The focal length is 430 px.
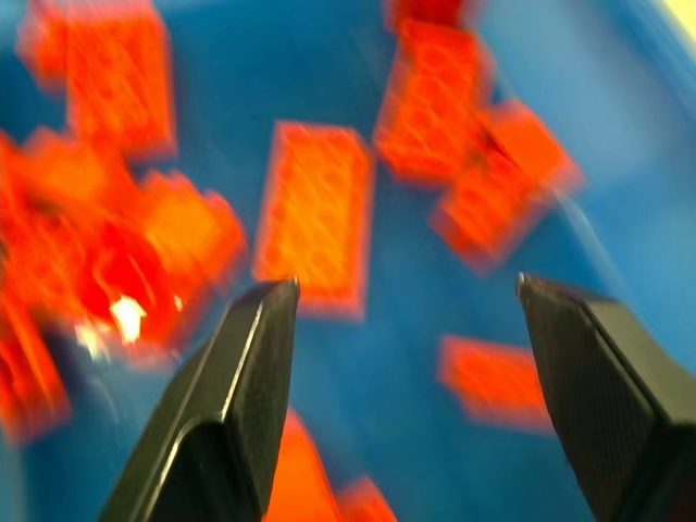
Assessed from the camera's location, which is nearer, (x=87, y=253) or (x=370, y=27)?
(x=87, y=253)

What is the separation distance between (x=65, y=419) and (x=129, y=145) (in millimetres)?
96

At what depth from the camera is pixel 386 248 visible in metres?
0.15

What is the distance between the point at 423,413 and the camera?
13.1 centimetres

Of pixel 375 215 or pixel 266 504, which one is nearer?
pixel 266 504

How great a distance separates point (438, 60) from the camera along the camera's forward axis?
165mm

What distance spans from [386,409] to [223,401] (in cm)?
8.2

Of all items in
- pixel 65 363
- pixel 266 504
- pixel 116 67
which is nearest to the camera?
pixel 266 504

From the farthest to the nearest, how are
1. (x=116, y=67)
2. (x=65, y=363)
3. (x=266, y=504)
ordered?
(x=116, y=67), (x=65, y=363), (x=266, y=504)

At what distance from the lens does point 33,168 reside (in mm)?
146

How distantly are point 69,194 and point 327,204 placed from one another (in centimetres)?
8.6

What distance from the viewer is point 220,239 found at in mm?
139

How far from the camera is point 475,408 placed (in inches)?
5.15

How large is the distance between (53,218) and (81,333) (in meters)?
0.04

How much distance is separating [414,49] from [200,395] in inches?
6.11

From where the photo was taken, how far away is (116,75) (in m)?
0.16

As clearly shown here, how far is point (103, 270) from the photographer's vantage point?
13.3 centimetres

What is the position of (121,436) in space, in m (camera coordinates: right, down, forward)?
(-0.065, 0.052, 0.126)

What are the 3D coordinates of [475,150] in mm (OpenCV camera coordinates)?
(48, -40, 155)

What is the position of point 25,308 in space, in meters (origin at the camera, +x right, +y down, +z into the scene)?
(-0.097, 0.015, 0.130)

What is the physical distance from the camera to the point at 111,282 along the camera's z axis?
0.432 ft

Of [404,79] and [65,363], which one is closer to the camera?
[65,363]

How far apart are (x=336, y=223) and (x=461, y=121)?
61 mm
